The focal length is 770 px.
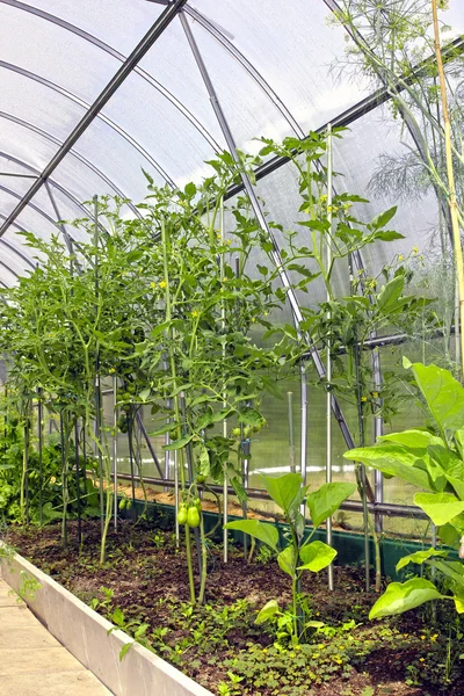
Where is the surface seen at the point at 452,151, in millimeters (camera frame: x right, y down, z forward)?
(908, -808, 3166)

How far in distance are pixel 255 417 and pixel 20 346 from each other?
72.2 inches

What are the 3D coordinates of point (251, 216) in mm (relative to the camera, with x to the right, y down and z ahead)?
(147, -1012, 5926)

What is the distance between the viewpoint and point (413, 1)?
313cm

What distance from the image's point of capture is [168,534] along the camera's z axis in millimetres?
4926

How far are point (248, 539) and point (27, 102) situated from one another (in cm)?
470

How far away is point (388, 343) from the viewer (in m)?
4.64

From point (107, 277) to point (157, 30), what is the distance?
2137mm

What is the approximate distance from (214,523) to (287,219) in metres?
2.15

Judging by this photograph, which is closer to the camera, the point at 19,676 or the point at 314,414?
the point at 19,676

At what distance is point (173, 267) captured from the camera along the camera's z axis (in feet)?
12.0

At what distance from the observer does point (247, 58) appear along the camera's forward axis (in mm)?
5047

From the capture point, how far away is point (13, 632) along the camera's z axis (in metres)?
4.00

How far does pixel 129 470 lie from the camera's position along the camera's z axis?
29.3 ft

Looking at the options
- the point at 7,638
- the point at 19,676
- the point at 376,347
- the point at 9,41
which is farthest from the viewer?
the point at 9,41

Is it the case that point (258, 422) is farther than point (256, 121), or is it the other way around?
point (256, 121)

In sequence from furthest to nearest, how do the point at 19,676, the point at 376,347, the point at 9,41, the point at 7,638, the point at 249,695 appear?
the point at 9,41
the point at 376,347
the point at 7,638
the point at 19,676
the point at 249,695

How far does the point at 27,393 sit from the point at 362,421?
2.69m

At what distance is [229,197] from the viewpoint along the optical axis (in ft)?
20.0

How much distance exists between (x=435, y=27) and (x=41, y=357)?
8.67 ft

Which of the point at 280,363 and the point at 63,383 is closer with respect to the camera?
the point at 280,363

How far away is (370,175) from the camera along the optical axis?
4492 millimetres

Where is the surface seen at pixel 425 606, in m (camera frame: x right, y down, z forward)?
(0.74, 0.99, 2.97)
